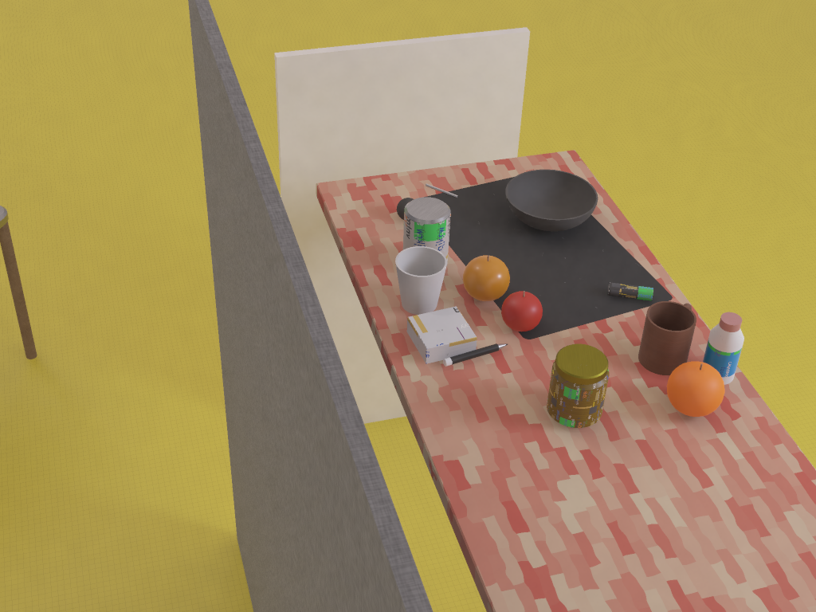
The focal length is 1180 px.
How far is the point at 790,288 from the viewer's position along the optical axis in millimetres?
3463

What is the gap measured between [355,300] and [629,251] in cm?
87.7

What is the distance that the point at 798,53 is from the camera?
4.669 meters

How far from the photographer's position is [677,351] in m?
1.723

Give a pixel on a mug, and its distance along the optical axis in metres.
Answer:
(666, 336), 1.706 metres

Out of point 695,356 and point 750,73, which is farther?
point 750,73

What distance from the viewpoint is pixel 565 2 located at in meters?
4.978

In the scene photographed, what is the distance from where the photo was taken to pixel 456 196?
210.3 cm

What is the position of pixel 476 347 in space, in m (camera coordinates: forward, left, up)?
(1.770, -0.102, -0.062)

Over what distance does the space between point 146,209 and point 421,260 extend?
2021 mm

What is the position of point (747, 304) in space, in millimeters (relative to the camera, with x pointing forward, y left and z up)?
(3400, -976, 6)

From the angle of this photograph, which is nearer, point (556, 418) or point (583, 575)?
point (583, 575)

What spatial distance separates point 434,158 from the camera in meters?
2.534

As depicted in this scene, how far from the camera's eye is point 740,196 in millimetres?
3845

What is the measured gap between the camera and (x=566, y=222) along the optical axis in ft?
6.488

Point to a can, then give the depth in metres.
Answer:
[427,224], 1.854 metres

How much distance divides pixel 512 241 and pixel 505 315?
9.65 inches

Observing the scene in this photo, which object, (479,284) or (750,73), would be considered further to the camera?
(750,73)

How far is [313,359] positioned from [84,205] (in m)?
2.703
